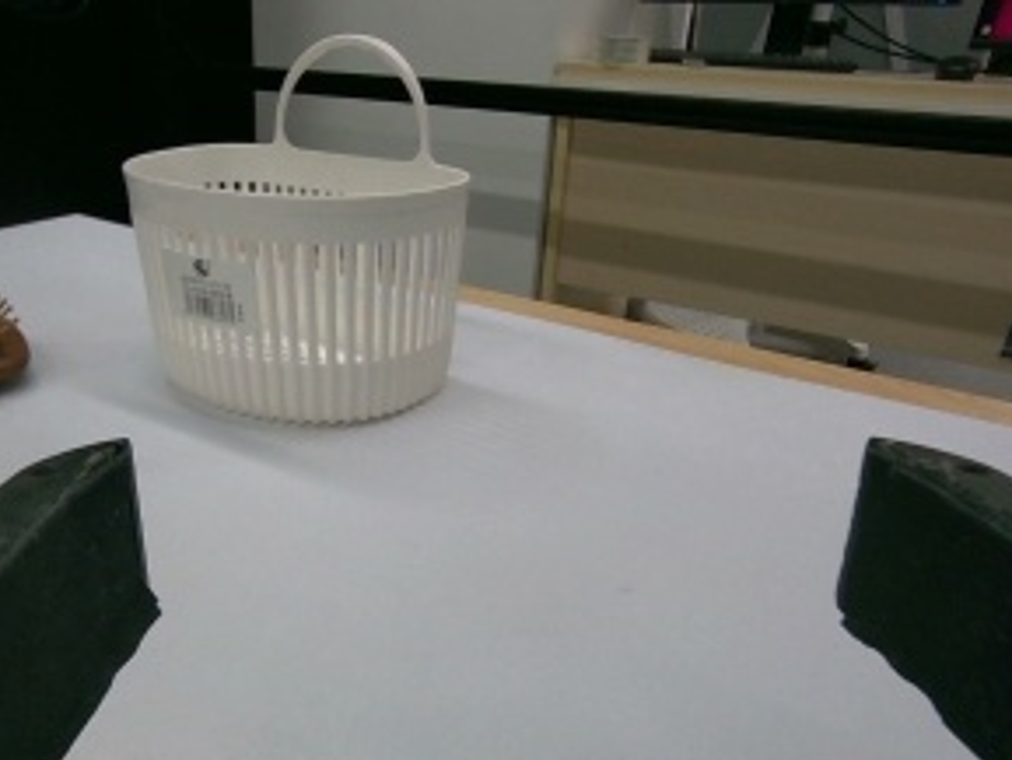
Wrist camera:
**At which pixel can you see the basket, and how far away, in meters? Write "N/A" for anything that's not in the picture.**
(292, 278), 0.30 m

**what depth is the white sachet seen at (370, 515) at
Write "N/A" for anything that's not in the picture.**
N/A

